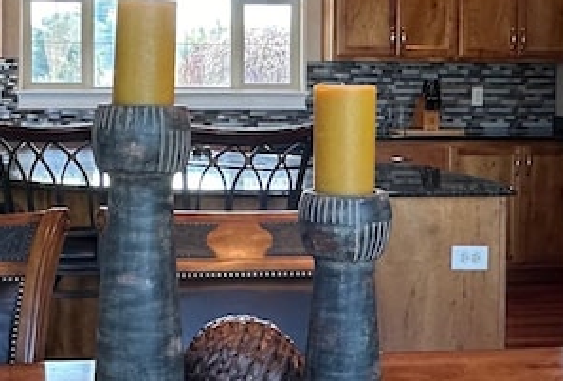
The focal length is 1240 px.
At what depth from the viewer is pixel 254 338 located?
1145mm

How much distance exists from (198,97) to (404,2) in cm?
142

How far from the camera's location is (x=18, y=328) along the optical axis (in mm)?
1810

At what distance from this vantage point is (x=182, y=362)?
112 centimetres

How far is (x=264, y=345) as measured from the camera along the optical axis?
115 centimetres

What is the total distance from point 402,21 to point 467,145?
0.86 meters

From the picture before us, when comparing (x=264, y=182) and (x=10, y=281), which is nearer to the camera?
(x=10, y=281)

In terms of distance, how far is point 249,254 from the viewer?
1.94 m

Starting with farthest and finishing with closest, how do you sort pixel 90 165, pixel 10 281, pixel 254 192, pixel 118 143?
1. pixel 90 165
2. pixel 254 192
3. pixel 10 281
4. pixel 118 143

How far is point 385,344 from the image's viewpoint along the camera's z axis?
3720mm

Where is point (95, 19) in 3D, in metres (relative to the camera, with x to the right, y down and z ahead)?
(-1.17, -1.07, 7.77)

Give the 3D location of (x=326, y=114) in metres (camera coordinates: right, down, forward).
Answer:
(0.04, -0.07, 1.10)

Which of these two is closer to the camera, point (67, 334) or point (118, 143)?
point (118, 143)

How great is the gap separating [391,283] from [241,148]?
636 millimetres

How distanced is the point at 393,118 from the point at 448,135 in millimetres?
532

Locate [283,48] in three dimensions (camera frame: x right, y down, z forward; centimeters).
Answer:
(1, -91, 796)

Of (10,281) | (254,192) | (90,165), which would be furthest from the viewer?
(90,165)

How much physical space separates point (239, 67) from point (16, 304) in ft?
20.2

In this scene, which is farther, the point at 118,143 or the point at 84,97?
the point at 84,97

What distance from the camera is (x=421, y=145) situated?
7.37 meters

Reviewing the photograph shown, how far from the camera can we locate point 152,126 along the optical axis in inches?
42.1

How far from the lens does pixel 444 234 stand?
3.71m

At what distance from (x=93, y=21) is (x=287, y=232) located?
6036mm
